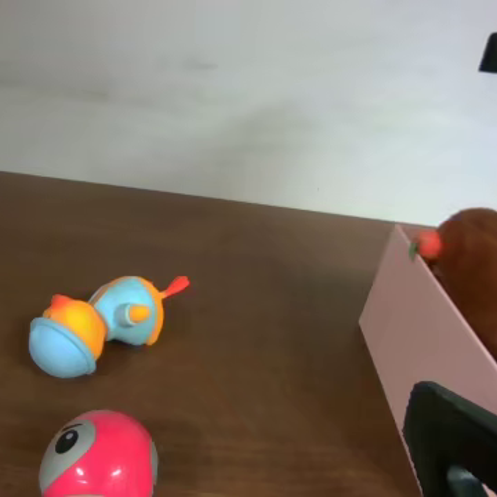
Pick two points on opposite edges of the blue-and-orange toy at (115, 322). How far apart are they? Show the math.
Actual size: about 9.8 cm
Edges: (30, 346), (163, 309)
Size in pixels = sqrt((163 - 30)^2 + (346 - 309)^2) = 138 px
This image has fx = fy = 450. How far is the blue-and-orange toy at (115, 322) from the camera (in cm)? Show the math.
Distance from the camera = focal length * actual size / size in pixels = 450 * 9.8 / 138 = 32.0 cm
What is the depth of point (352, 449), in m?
0.296
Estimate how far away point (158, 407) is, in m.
0.308
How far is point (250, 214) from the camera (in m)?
0.595
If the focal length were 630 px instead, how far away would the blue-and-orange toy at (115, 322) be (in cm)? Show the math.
Distance from the camera = focal length * actual size / size in pixels = 630 * 9.8 / 138 = 44.7 cm
